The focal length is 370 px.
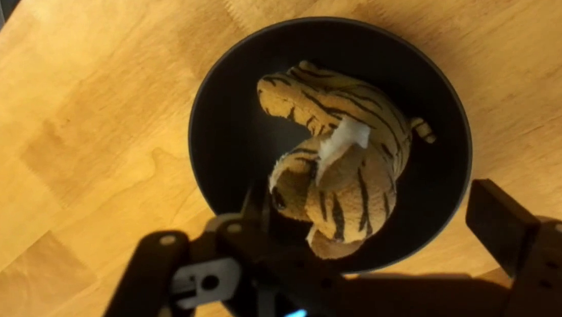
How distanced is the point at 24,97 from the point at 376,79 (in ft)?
1.023

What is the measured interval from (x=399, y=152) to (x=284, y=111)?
7.2cm

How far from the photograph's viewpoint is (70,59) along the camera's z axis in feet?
1.042

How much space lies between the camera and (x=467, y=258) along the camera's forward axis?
0.304 m

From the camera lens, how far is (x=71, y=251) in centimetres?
42.6

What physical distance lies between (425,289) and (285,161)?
0.110m

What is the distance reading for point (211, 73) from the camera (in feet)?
0.714

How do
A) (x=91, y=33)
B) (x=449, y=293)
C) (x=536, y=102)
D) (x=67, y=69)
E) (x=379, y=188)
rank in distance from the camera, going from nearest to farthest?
(x=449, y=293), (x=379, y=188), (x=536, y=102), (x=91, y=33), (x=67, y=69)

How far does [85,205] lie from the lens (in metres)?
0.388

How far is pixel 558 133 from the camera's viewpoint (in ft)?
0.802

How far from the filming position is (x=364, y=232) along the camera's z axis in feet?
0.578

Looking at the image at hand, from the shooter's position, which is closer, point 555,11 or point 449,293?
point 449,293

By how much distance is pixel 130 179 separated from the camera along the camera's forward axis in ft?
1.178

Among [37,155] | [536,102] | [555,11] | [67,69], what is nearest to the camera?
[555,11]

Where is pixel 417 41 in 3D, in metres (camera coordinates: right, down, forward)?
(0.090, -0.078, 0.242)

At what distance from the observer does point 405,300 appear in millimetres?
85

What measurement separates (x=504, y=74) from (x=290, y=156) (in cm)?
15.8

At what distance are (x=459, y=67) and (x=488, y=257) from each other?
0.159 m

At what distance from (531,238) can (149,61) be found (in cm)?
28.0

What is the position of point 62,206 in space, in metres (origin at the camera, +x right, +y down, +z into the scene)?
(-0.224, 0.050, 0.398)

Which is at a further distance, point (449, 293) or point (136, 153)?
point (136, 153)

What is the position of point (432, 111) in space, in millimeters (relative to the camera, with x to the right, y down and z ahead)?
(91, -28, 220)

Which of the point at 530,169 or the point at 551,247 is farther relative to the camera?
the point at 530,169
